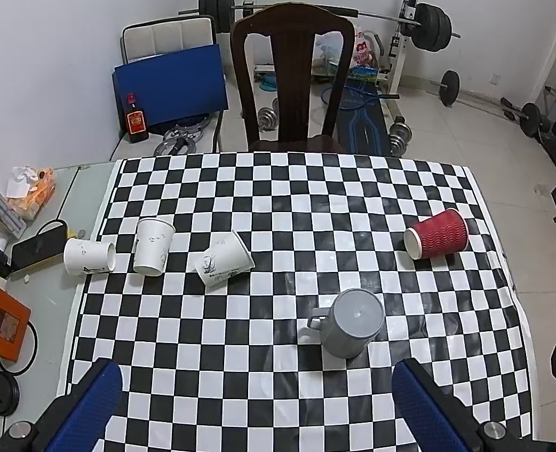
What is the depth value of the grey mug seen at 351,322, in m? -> 0.43
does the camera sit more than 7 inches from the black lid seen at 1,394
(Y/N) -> Y
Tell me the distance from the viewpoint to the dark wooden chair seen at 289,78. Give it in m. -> 1.10
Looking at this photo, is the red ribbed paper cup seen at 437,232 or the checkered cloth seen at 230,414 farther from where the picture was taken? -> red ribbed paper cup
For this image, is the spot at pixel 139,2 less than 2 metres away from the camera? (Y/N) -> Y
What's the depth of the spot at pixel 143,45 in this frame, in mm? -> 1184
